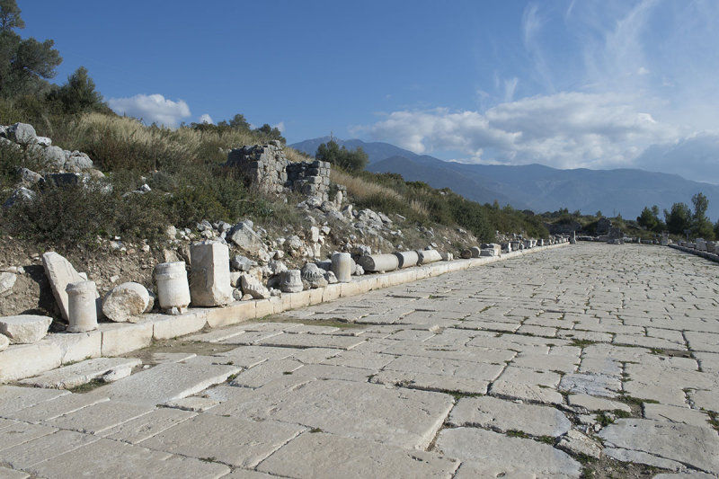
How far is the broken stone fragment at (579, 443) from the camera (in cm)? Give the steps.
Edges: (561, 436), (600, 456)
Real span ≈ 26.0 cm
Apparent span = √((600 − 561)² + (456 − 436)²) = 44 px
Focal length ≈ 480 px
Depth = focal length × real span ÷ apparent span = 480 × 26.0 ÷ 44 = 283.6 cm
